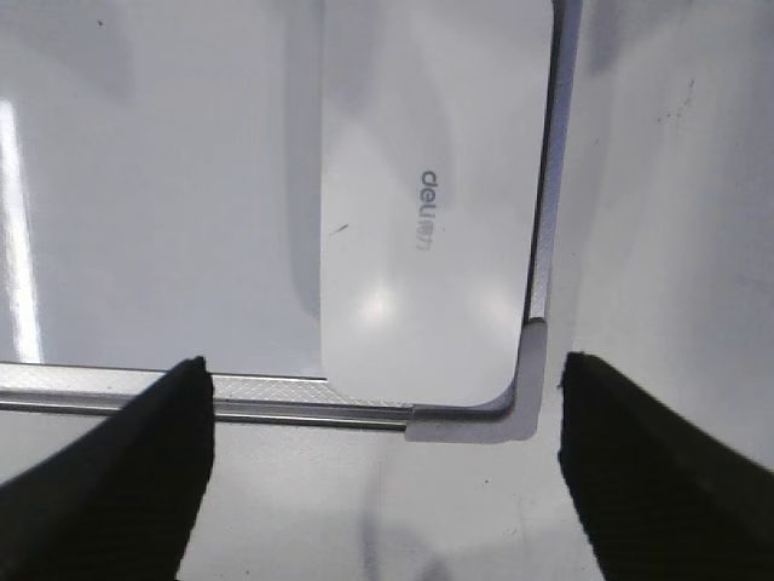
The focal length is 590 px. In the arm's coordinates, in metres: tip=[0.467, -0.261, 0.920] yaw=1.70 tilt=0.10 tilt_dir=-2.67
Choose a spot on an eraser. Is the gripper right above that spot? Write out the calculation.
Eraser: at (423, 206)
Where the gripper would land: (387, 269)
Offset right in the picture: about 0.012 m
Offset up in the picture: about 0.020 m
Picture right, in the arm's axes = (cos(yaw), sin(yaw)) = (cos(1.70), sin(1.70)) = (-0.129, 0.992)
Picture up, in the arm's axes = (-sin(yaw), cos(yaw)) = (-0.992, -0.129)
Move = offset right * picture right + offset up * picture up = 0.012 * (-0.129, 0.992) + 0.020 * (-0.992, -0.129) = (-0.021, 0.009) m
Target = tip + move = (0.467, -0.261) + (-0.021, 0.009) = (0.446, -0.252) m
Length of the move = sqrt((-0.021)^2 + 0.009^2) = 0.023 m
Lined up (within 0.02 m)? 0.023 >= 0.02, so no
